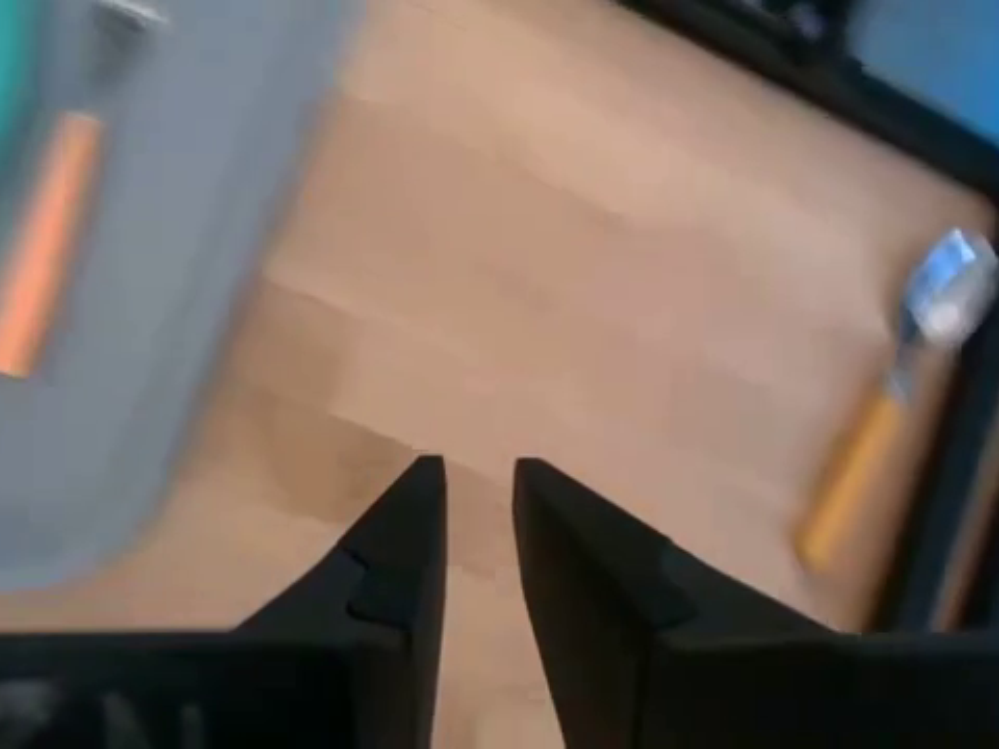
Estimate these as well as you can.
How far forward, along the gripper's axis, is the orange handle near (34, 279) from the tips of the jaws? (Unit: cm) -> 18.0 centimetres
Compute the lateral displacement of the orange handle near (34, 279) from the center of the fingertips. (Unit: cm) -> 17.5 centimetres to the left
